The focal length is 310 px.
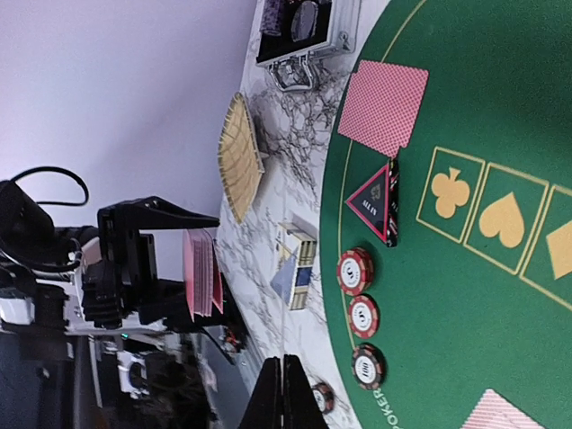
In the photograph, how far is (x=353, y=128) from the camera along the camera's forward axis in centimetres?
28.3

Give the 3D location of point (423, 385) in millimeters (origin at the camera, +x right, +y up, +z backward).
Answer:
(105, -130, -197)

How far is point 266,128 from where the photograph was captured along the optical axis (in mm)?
480

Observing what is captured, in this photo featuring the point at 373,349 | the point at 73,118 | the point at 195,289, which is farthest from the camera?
the point at 73,118

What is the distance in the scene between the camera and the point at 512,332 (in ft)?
0.464

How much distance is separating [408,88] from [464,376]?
21.6 centimetres

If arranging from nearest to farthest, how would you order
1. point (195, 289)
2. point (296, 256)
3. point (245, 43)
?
1. point (195, 289)
2. point (296, 256)
3. point (245, 43)

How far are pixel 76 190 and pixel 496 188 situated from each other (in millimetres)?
732

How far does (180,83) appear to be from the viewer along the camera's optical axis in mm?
581

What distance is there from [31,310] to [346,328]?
1.664 ft

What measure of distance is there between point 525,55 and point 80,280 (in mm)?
313

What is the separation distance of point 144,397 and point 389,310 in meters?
3.504

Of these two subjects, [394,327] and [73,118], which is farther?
[73,118]

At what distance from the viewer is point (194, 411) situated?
9.522 feet

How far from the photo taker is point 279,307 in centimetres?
42.7

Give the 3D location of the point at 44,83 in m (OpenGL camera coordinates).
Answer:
(-0.483, 0.264, -0.450)

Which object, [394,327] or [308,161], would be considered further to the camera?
[308,161]

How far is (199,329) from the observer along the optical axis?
0.584 meters

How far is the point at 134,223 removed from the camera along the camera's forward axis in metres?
0.231

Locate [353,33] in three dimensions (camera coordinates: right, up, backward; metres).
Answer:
(0.070, 0.183, -0.273)

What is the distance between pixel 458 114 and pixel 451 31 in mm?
65

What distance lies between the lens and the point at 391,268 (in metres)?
0.239

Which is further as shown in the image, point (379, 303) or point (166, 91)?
point (166, 91)
